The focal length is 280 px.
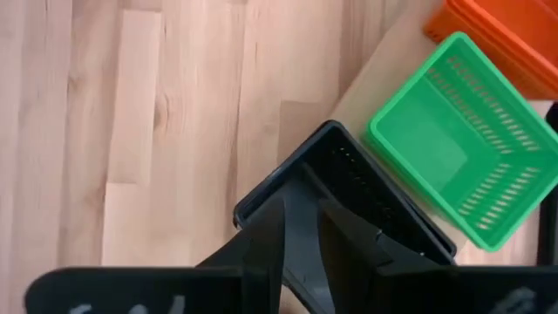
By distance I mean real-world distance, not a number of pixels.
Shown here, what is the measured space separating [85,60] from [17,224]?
0.186 m

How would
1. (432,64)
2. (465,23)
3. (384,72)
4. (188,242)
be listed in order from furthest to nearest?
(188,242), (384,72), (432,64), (465,23)

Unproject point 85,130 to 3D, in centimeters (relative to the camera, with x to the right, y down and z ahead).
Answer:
(-20.6, -3.0, 30.2)

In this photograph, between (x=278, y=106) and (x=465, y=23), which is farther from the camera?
(x=278, y=106)

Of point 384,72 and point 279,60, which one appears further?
point 279,60

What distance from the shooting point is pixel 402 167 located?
22.7 centimetres

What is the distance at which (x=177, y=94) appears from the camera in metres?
0.313

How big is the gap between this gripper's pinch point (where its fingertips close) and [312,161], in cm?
15.5

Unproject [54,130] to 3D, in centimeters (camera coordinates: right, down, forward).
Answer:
(-23.6, -3.0, 29.9)

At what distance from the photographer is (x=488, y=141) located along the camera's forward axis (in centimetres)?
29.0

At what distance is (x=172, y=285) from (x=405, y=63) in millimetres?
317

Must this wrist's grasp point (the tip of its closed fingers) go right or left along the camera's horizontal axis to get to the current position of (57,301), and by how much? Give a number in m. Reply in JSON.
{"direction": "left", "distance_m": 0.038}

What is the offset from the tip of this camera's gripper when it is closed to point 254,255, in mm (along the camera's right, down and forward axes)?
(-16, 3, -46)

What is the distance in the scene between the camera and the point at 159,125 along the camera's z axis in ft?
1.019

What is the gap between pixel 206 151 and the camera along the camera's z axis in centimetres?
31.6

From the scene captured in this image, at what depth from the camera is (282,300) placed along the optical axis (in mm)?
322

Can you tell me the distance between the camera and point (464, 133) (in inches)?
11.62

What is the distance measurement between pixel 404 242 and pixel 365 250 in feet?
0.675

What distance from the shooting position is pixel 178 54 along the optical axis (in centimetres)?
31.2

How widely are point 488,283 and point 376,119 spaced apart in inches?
7.76

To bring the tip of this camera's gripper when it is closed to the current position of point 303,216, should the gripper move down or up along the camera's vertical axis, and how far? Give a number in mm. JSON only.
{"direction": "down", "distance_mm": 37}

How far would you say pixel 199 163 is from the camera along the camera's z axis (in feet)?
1.035

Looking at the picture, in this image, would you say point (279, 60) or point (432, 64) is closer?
point (432, 64)

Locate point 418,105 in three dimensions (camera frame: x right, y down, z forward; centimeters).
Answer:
(14.5, -5.4, 29.1)

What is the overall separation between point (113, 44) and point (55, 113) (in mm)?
96

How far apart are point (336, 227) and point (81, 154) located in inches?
12.44

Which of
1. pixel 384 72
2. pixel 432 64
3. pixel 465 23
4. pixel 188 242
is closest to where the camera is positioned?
pixel 465 23
